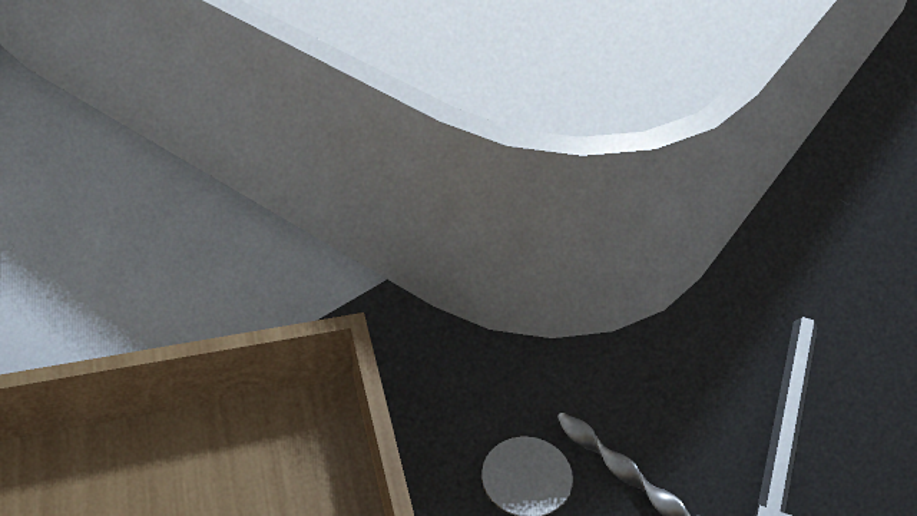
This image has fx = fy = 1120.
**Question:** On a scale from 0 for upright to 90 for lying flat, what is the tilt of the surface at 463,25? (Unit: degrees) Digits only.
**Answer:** 90

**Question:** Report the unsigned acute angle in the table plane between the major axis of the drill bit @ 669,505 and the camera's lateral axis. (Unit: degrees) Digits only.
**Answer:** 45

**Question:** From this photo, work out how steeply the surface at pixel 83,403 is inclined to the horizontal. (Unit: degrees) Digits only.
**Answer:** 90

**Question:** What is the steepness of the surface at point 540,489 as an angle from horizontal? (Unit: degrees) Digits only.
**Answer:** 0

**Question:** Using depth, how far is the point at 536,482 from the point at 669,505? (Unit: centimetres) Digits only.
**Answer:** 3.6

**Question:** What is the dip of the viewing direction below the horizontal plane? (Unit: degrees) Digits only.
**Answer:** 49

